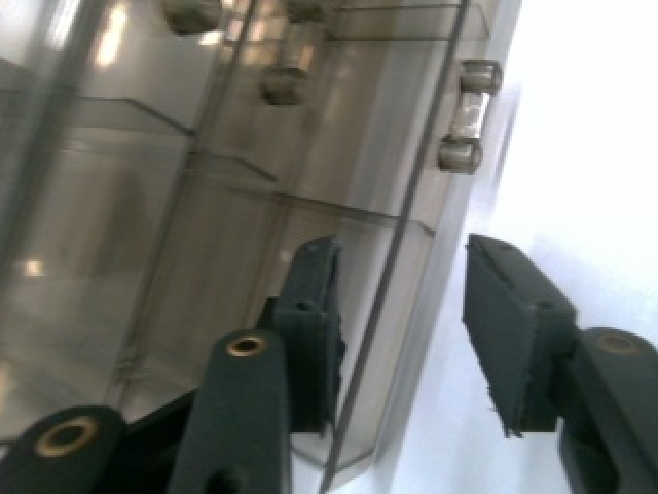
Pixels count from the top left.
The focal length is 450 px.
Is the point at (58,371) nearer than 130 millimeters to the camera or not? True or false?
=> True
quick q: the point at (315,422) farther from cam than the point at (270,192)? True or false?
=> False
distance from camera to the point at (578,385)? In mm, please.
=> The point at (578,385) sits about 63 millimeters away.
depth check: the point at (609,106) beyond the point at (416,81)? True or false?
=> False
